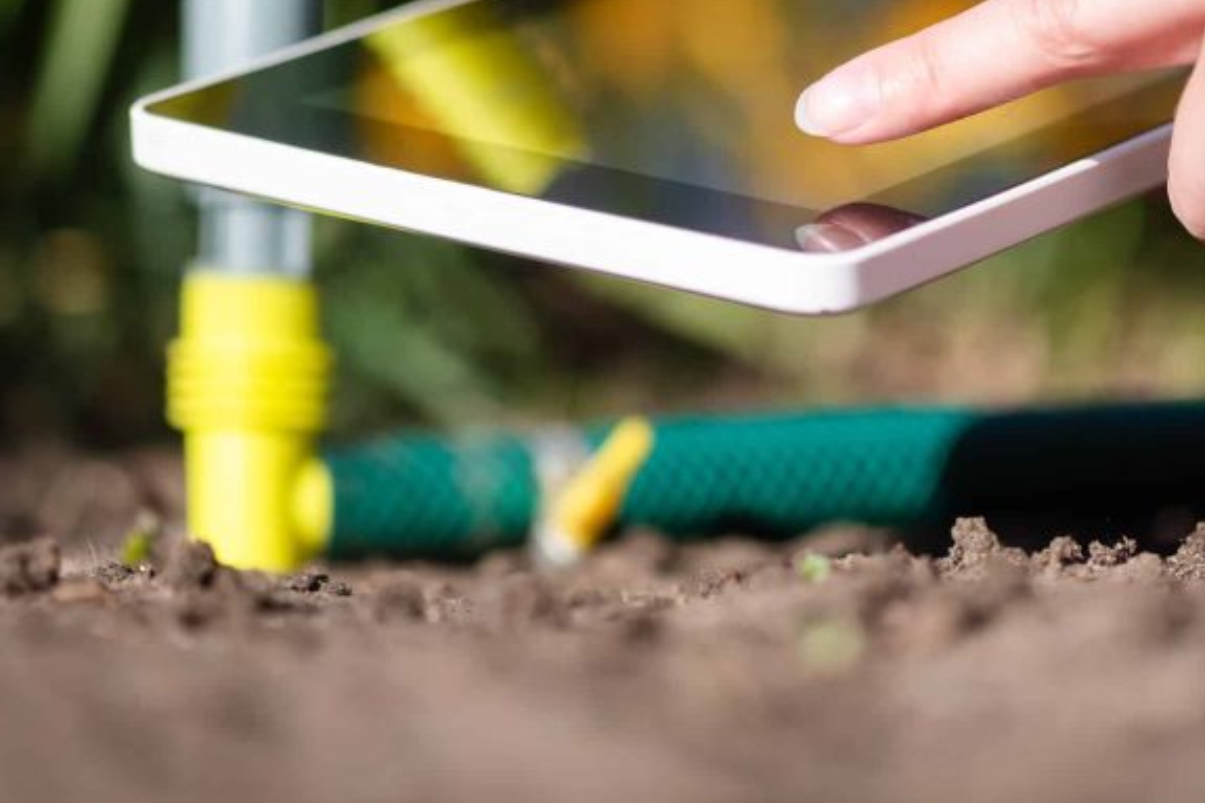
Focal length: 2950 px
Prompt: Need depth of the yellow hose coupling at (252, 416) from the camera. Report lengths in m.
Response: 0.550 metres

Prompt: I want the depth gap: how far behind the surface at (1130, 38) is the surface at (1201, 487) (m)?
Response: 0.146 metres

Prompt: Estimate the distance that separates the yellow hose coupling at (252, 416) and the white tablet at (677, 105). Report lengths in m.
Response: 0.099 metres

